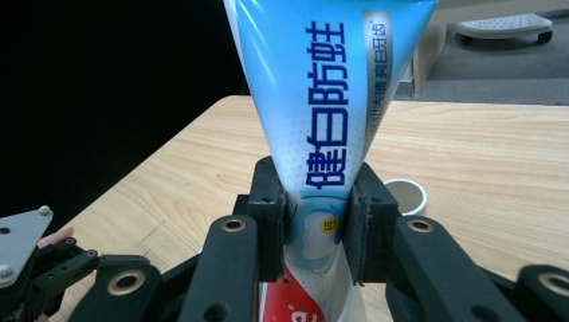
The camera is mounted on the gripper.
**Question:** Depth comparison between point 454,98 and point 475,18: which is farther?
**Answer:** Point 454,98

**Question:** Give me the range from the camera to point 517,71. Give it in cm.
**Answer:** 129.6 cm

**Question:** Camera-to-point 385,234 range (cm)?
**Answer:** 7.5 cm

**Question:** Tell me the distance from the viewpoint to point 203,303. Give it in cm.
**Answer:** 4.8 cm

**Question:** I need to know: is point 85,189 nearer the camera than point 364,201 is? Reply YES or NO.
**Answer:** NO

